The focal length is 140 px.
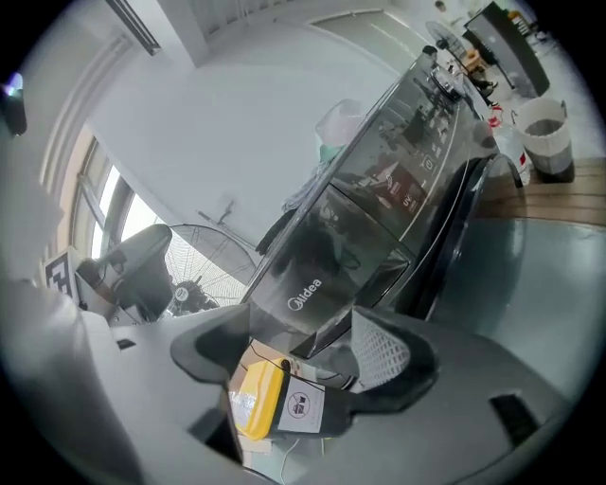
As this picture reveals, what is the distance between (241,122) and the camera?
2.458ft

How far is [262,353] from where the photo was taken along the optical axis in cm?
59.9

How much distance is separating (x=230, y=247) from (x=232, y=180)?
0.411 meters

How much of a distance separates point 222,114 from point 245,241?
89.6cm

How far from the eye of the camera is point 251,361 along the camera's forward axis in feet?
2.202

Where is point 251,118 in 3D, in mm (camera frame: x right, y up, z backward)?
(-331, 784, -753)

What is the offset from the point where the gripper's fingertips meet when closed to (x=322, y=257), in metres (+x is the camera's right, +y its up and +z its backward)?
(0.021, 0.040, 0.008)

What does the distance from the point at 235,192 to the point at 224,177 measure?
0.123 m

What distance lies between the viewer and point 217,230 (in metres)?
0.788

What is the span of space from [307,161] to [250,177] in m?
0.365

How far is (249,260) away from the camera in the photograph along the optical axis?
2.584ft

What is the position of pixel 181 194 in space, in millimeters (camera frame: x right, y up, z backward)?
(-800, 288, -764)

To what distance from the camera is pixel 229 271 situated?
0.780 metres

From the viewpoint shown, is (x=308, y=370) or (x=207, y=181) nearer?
(x=308, y=370)

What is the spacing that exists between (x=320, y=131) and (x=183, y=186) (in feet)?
3.124

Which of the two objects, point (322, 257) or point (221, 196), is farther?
point (221, 196)

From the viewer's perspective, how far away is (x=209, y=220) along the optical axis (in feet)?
2.594

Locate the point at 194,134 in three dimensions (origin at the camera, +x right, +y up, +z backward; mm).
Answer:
(-739, 717, -717)

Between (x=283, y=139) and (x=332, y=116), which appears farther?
(x=283, y=139)

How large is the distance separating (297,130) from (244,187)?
0.502 meters

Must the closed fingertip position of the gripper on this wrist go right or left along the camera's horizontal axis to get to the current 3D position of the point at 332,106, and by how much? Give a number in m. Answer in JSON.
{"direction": "right", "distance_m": 0.227}

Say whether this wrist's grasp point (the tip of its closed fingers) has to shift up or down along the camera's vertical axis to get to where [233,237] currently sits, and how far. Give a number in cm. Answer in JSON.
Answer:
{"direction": "up", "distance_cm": 5.7}

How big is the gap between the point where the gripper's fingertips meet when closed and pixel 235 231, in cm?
82.9

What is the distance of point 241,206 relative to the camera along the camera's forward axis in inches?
32.45

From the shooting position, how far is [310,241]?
98 mm

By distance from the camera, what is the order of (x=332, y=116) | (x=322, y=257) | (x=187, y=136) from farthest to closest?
(x=187, y=136) → (x=332, y=116) → (x=322, y=257)

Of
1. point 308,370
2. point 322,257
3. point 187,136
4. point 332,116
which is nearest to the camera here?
point 322,257
